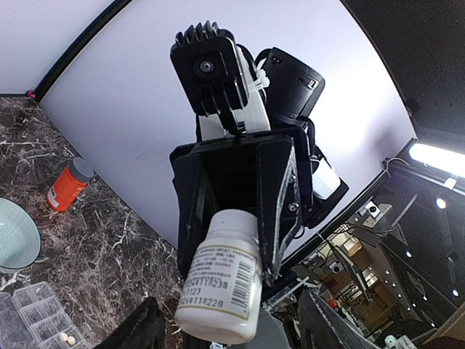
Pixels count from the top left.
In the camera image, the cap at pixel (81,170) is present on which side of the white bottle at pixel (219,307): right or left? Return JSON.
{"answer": "left"}
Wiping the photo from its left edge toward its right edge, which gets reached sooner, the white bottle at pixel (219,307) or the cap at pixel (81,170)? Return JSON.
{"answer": "the cap"}
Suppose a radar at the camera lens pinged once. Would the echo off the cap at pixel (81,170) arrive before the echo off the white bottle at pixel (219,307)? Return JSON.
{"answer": "no"}
